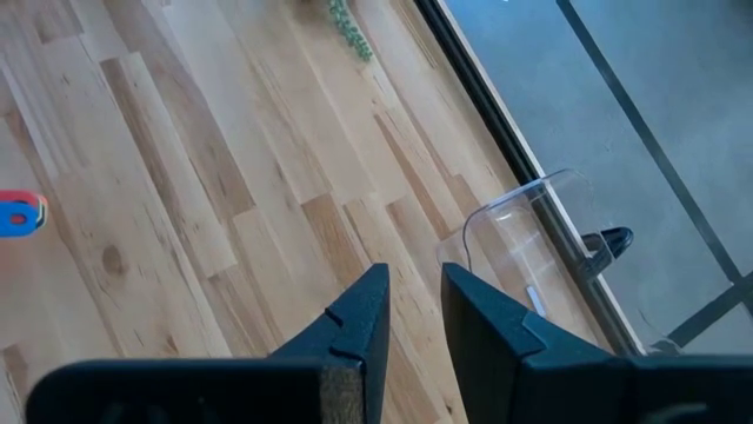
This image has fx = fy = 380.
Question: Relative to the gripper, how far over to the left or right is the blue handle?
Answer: Should be 33.4 cm left.

